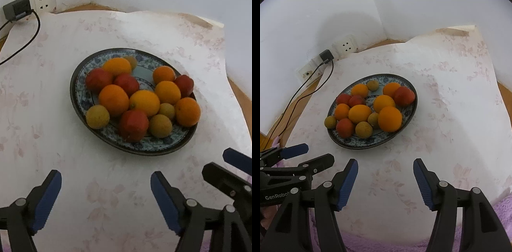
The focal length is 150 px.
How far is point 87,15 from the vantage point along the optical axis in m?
0.272

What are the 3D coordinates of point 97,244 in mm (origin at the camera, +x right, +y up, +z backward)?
(-23, -118, -108)

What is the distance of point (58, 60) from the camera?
20.1 centimetres

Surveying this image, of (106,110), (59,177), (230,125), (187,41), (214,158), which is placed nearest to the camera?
(59,177)

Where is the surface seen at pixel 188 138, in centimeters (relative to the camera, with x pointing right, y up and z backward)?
(7.6, -1.4, -16.5)

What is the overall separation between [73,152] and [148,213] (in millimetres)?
106

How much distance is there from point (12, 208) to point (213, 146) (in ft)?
0.807

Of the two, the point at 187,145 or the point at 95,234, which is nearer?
the point at 95,234

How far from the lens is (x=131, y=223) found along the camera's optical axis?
12.6cm

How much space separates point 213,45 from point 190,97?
23.5cm

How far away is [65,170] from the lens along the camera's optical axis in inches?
5.31

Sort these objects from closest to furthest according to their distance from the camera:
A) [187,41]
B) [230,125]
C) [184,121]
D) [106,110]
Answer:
[106,110] → [184,121] → [230,125] → [187,41]

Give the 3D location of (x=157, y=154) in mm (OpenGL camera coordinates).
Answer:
(32, -29, -146)

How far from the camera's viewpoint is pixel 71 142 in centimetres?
15.0

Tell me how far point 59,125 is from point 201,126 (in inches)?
7.91

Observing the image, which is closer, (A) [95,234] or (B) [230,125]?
(A) [95,234]

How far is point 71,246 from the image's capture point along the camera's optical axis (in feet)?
0.329

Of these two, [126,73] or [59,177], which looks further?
[126,73]

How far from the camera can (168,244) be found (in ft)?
0.400

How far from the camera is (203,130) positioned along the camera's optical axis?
205 mm

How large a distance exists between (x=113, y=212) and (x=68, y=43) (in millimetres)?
275

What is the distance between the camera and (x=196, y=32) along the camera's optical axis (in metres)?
0.292

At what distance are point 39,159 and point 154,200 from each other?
0.132 meters
